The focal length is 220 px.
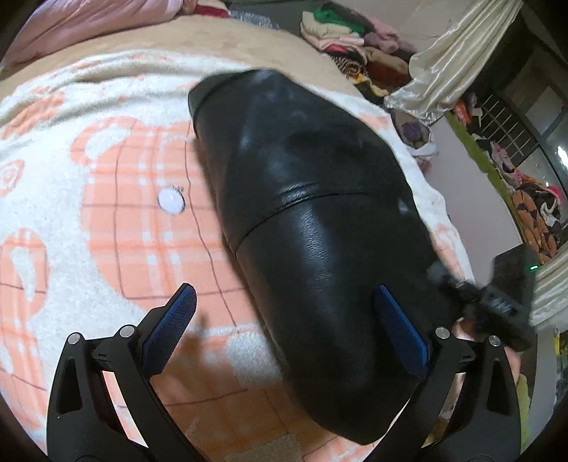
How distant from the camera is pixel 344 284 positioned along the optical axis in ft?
0.350

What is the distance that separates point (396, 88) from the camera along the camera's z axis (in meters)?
1.354

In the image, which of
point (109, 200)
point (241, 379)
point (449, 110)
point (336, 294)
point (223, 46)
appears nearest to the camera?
point (336, 294)

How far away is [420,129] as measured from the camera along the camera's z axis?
1226 millimetres

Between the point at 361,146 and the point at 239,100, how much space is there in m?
0.097

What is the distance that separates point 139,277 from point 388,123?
0.718m

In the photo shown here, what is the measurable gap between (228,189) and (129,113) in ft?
0.711

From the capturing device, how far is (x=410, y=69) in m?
1.196

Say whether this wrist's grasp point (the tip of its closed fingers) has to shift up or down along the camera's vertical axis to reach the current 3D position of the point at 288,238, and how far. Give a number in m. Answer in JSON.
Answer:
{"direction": "up", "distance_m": 0.028}

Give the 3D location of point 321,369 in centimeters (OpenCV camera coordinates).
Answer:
(2.0, 7.7, 9.7)

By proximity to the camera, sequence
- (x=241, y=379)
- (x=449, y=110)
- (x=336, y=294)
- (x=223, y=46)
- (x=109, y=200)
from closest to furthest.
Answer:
(x=336, y=294) < (x=241, y=379) < (x=109, y=200) < (x=223, y=46) < (x=449, y=110)

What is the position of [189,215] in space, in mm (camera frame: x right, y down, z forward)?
(-81, -9, 177)

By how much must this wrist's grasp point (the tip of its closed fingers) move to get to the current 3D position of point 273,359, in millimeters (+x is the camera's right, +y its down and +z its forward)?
(-8, 66, 13)

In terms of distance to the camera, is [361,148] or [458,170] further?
[458,170]

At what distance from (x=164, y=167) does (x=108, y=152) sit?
0.074m

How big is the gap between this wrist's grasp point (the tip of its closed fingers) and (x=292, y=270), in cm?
2.2

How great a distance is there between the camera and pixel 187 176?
0.196 metres

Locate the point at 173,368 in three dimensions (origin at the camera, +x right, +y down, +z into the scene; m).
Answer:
(-0.074, 0.096, 0.110)

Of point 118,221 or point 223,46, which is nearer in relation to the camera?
point 118,221

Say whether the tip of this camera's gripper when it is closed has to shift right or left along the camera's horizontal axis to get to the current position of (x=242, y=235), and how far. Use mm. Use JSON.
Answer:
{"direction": "left", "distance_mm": 25}

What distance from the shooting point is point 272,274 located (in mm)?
118

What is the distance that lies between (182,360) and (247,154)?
0.476 ft

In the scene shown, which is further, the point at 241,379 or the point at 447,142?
the point at 447,142

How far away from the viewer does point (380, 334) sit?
0.316 ft

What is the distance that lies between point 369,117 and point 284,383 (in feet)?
2.128

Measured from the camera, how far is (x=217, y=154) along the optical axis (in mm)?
149

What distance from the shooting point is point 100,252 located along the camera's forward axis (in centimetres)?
12.3
